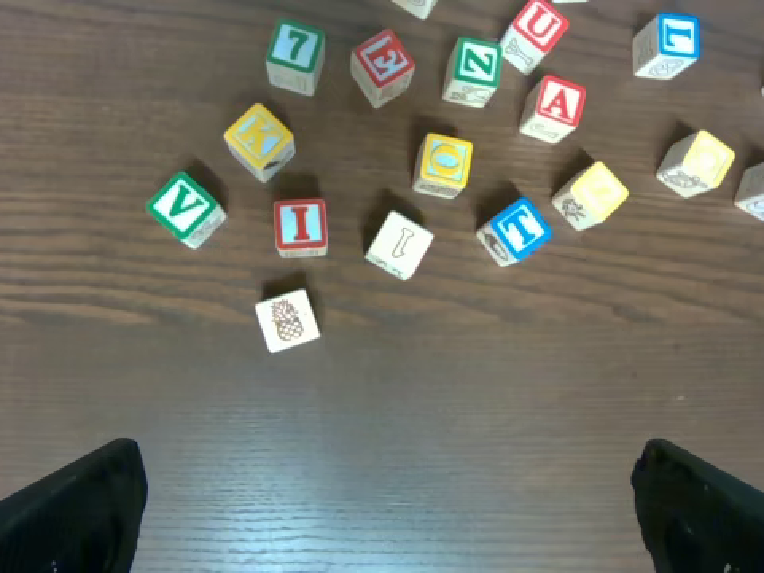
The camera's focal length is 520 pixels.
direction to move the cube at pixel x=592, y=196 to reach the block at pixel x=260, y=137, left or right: left
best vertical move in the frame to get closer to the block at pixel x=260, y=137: up
